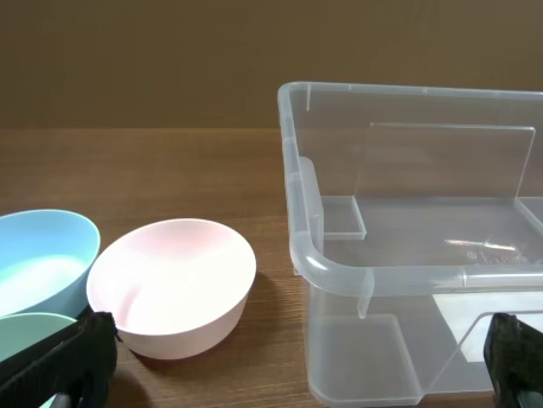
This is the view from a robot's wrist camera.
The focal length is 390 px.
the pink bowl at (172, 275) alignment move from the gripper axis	Left: 4.4 inches, down: 5.3 inches
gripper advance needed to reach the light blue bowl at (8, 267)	7.7 inches
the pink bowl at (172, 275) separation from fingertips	10.3 inches
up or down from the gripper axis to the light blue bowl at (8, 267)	Down
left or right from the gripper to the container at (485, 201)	Right
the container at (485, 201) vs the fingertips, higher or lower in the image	Higher
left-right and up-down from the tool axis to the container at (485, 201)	Right: 8.7 inches, down: 5.4 inches
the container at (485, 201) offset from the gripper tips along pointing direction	13.5 inches
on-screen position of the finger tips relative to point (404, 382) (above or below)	Above
